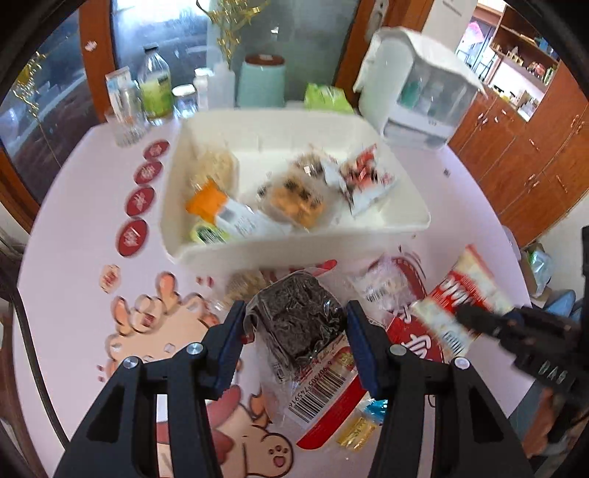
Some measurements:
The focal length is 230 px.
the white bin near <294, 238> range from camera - 8.2 inches.
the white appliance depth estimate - 14.7 inches.
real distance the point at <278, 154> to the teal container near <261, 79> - 7.5 inches.
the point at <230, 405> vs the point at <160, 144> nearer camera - The point at <230, 405>.
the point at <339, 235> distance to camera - 8.7 inches.
